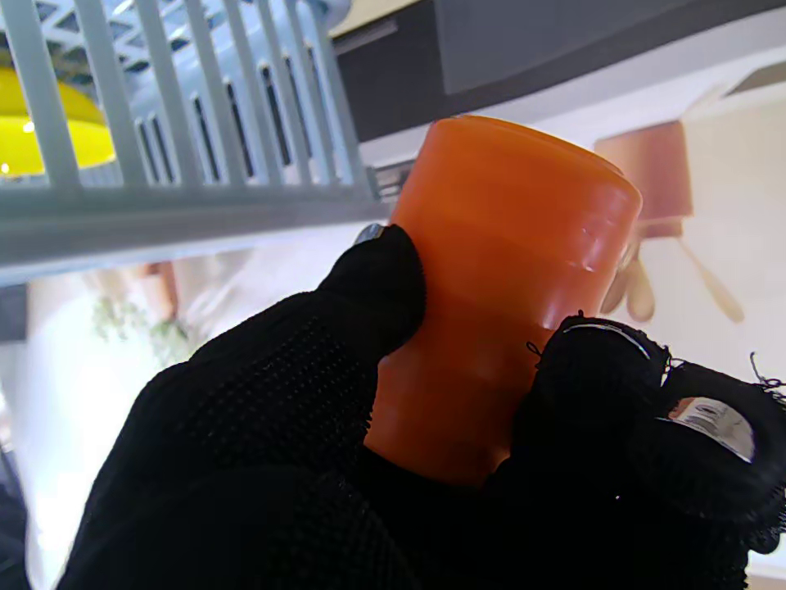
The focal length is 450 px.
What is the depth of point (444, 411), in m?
0.113
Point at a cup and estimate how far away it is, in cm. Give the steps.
Position in the image: (507, 271)
Endpoints: (406, 467), (550, 135)
Size in the image = sqrt((550 - 406)^2 + (467 - 135)^2) = 362 px
Physical size ≈ 8.9 cm
Depth = focal length * physical size / size in the image = 450 * 8.9 / 362 = 11.1 cm
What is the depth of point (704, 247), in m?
0.354
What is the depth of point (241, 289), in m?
0.671
